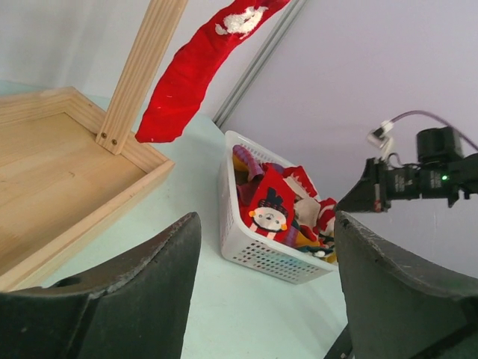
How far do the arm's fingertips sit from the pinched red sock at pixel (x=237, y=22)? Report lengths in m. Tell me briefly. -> My estimate: 0.219 m.
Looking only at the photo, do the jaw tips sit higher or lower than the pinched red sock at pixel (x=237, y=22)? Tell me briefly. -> The jaw tips are lower in the photo.
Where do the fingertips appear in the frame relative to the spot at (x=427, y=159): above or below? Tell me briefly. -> In the frame, the fingertips are below the spot at (x=427, y=159).
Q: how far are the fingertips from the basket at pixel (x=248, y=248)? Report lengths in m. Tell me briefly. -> Estimated at 0.404 m.
